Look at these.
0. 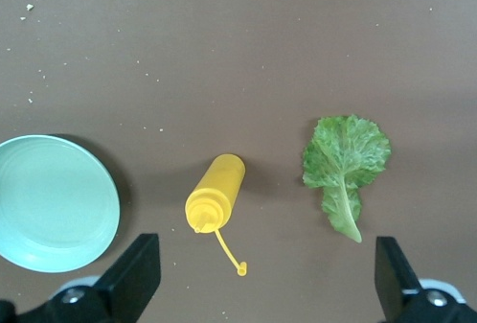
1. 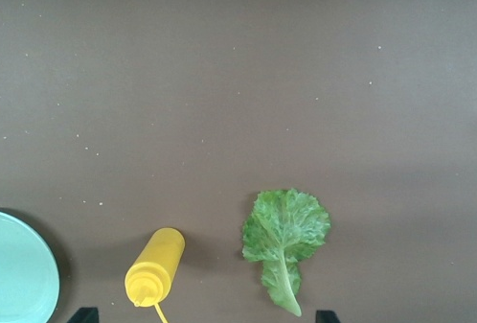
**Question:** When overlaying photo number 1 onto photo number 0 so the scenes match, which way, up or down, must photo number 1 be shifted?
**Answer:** up

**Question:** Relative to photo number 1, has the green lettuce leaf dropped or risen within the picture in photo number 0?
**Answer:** risen

